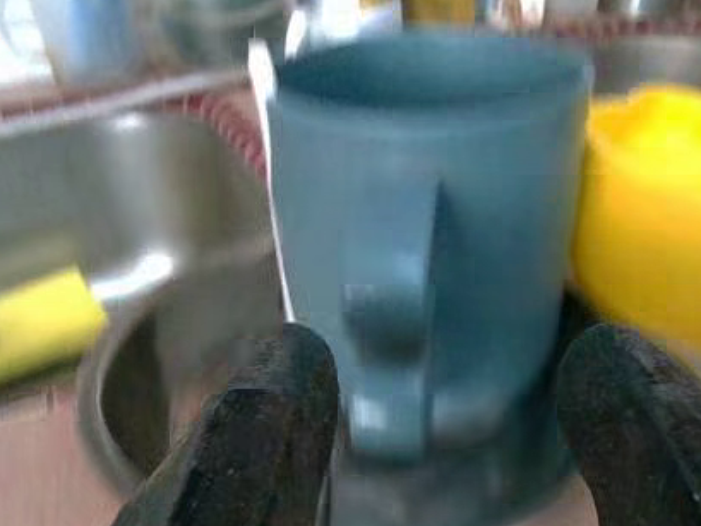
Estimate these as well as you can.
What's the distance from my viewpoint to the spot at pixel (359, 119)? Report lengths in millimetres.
Approximately 142mm.
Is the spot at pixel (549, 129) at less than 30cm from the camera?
Yes.
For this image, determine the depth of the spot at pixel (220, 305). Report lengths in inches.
Approximately 8.6in.
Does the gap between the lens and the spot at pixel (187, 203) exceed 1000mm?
No.
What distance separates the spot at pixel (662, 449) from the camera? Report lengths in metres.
Approximately 0.068m.
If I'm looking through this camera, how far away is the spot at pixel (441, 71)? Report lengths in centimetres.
Approximately 20.7cm.
